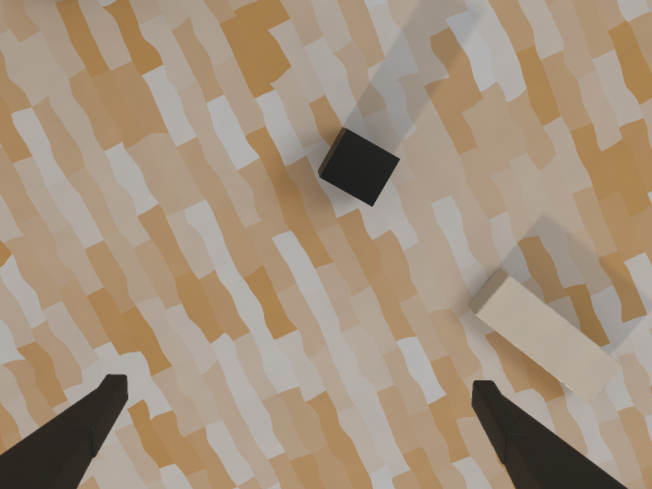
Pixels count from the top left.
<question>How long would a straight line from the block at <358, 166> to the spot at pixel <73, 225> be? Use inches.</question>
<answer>roughly 6 inches</answer>
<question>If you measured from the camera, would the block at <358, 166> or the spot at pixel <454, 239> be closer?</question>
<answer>the block at <358, 166></answer>
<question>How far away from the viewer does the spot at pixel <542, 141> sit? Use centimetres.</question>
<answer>roughly 33 centimetres</answer>
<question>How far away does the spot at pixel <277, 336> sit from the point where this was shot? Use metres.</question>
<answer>roughly 0.35 metres</answer>
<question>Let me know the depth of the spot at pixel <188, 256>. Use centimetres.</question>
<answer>roughly 34 centimetres</answer>
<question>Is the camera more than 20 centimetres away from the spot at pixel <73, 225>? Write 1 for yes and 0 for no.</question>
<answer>1</answer>
